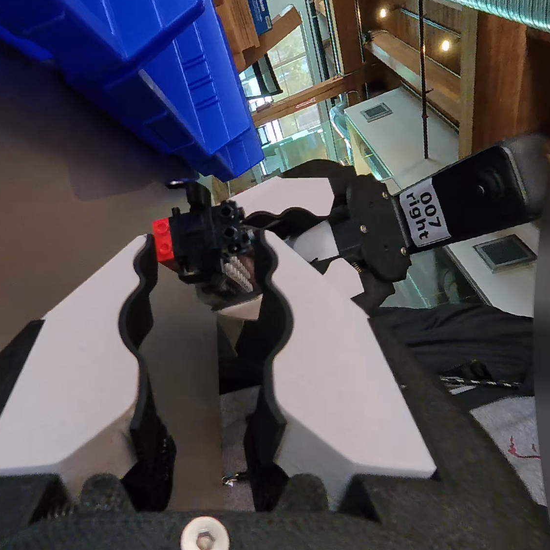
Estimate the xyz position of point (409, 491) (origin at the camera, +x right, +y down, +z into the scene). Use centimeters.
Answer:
(1.9, 3.3, 6.4)

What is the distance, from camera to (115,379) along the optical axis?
7.3 centimetres

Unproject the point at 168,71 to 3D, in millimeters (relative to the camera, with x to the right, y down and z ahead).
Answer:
(-120, -224, 418)

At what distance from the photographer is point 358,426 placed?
7.3 centimetres

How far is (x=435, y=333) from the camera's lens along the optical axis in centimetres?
43.0

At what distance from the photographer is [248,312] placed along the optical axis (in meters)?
0.19

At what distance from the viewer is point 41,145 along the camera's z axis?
194 mm

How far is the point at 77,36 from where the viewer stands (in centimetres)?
17.3

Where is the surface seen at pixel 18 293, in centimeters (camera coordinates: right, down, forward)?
(-10.7, 0.8, 14.7)

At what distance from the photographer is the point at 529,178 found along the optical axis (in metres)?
0.22

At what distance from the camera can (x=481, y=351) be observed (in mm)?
410

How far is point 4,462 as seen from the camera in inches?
2.21
